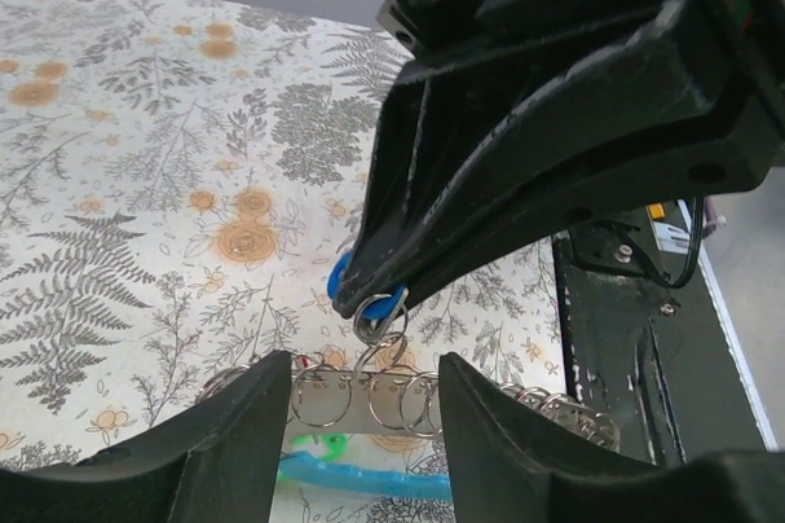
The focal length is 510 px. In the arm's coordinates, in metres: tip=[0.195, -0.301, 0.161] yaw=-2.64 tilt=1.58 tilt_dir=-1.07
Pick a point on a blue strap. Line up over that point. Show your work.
Blue strap: at (300, 465)
Spot straight below the gripper: (334, 514)
Gap right in the picture ≈ -0.019 m
Gap up in the picture ≈ 0.017 m
Picture right, in the arm's axes = (cos(yaw), sin(yaw)) = (cos(-2.64), sin(-2.64)) = (-0.877, -0.481)
Picture up, in the arm's axes = (-sin(yaw), cos(yaw)) = (0.481, -0.877)
Move = gap right × picture right + gap up × picture up = -0.019 × (-0.877, -0.481) + 0.017 × (0.481, -0.877) = (0.025, -0.006) m
Goal = tip + move = (0.195, -0.301) + (0.025, -0.006) = (0.220, -0.307) m
Length of the move = √(0.025² + (-0.006)²) = 0.026 m
Lined up before the move (within 0.02 m)? 0.026 ≥ 0.02, so no
